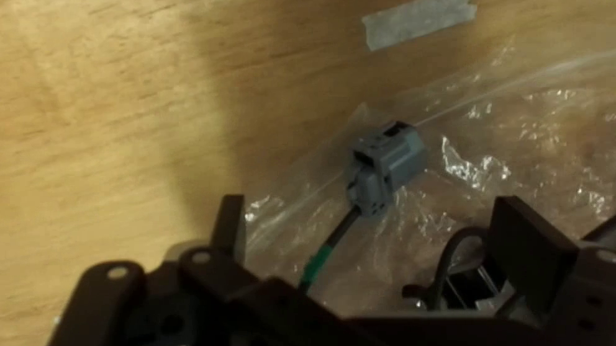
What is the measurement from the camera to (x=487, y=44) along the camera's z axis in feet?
0.584

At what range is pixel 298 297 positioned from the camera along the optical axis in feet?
0.300

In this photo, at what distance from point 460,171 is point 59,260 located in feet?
0.591

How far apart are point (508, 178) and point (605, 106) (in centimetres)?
4.6

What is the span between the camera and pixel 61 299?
207 mm

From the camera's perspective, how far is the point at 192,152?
0.186 meters

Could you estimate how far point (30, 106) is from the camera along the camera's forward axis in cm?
17.6

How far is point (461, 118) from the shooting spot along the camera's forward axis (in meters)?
0.188

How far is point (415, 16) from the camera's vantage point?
0.567 feet

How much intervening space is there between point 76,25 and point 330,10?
95mm

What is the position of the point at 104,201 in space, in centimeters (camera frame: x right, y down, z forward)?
(-8.7, 1.2, 19.1)

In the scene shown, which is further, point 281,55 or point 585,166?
point 585,166

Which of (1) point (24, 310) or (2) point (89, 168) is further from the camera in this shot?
(1) point (24, 310)

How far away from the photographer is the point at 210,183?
191 millimetres

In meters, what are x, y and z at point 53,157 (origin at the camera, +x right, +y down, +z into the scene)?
(-0.105, -0.006, 0.183)

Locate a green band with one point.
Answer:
(317, 265)

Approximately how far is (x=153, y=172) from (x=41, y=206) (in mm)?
52
